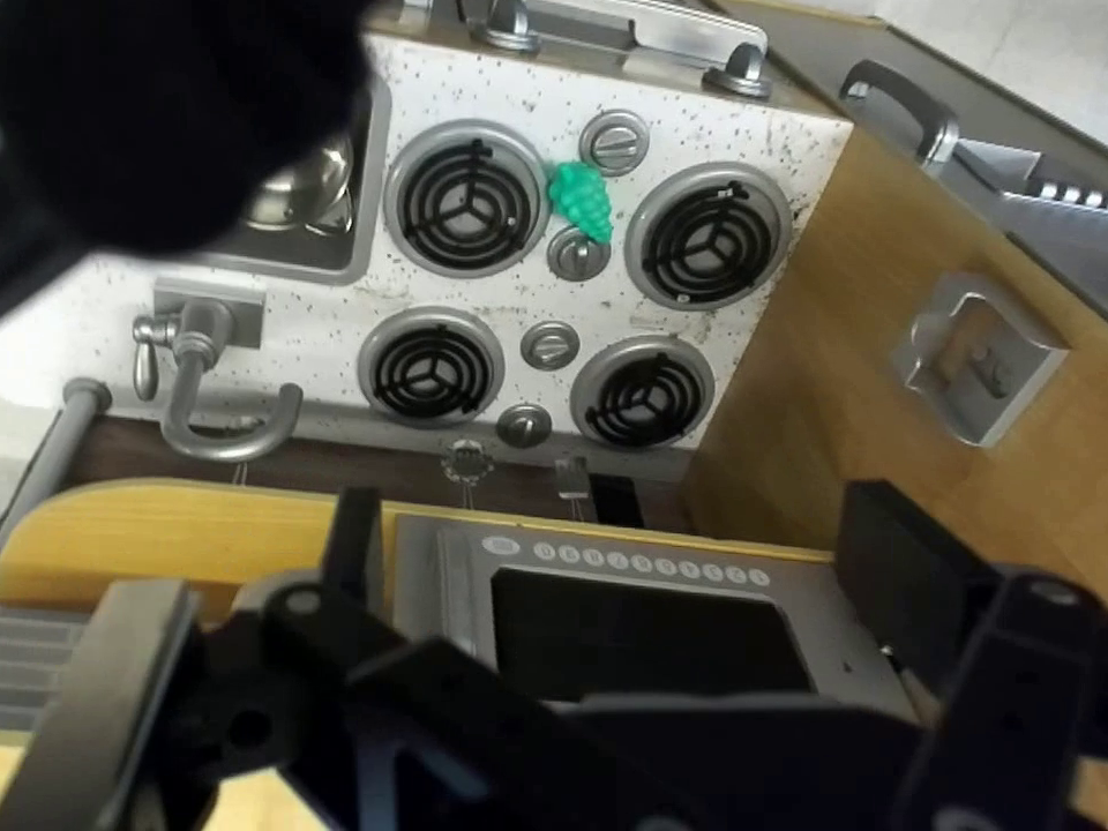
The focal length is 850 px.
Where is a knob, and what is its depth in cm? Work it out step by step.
Location: (579, 261)
Edge pixels: (551, 245), (602, 270)
Apparent size = sqrt((602 - 551)**2 + (270 - 245)**2) = 57 px
Real size ~ 4.8 cm
Distance from the camera = focal length * real size / apparent size = 850 * 4.8 / 57 = 71.6 cm
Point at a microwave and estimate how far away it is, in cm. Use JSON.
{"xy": [641, 623], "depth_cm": 53.0}
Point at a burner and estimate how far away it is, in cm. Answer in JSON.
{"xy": [470, 212], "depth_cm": 67.8}
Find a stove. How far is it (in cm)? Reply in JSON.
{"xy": [515, 298], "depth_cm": 73.3}
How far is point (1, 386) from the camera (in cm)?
79.0
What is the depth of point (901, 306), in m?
0.570
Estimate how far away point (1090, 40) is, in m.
1.186
